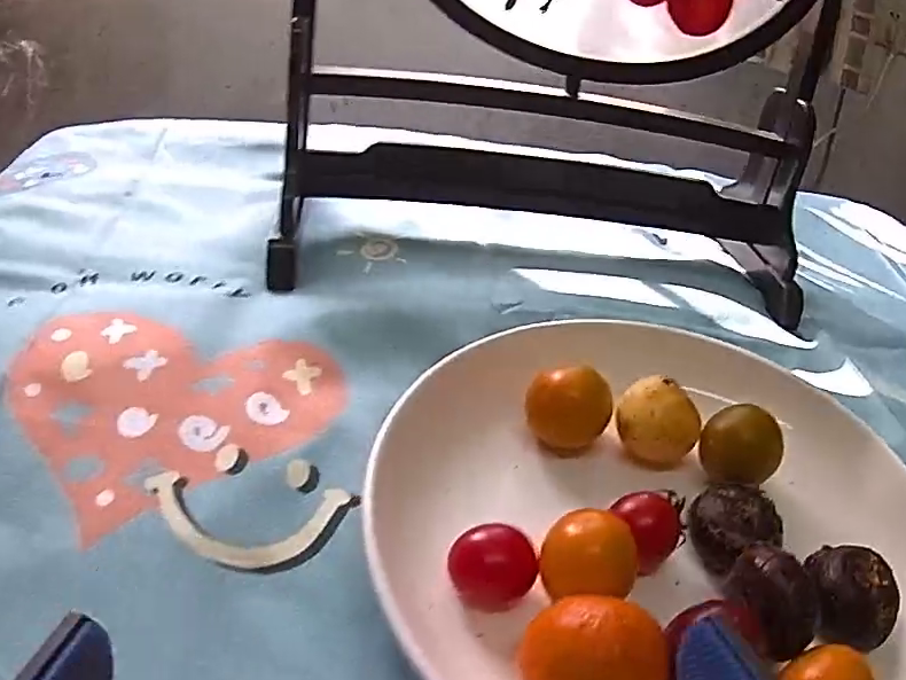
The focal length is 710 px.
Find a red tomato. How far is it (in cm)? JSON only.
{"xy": [491, 557], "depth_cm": 23.2}
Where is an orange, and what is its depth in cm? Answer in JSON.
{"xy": [593, 655], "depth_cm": 18.5}
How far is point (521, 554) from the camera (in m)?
0.233
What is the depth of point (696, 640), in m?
0.106
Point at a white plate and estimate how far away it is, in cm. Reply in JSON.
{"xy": [452, 463], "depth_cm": 28.6}
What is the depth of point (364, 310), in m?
0.364
